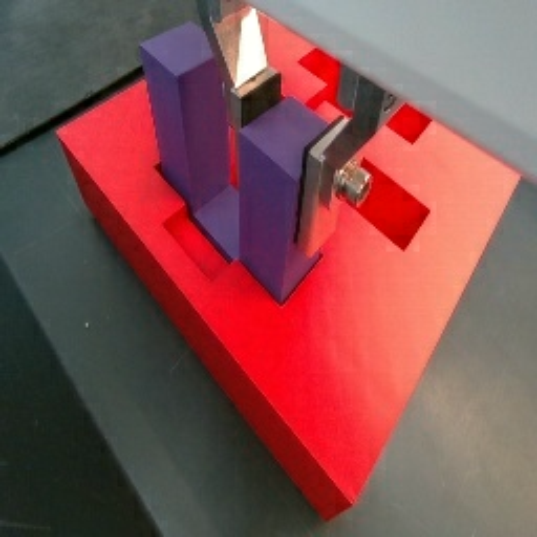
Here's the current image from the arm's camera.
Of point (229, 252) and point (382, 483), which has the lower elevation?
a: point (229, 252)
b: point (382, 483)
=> b
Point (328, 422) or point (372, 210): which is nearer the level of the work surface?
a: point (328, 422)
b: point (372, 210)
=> b
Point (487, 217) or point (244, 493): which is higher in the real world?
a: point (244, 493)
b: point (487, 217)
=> b
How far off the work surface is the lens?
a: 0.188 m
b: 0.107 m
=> a
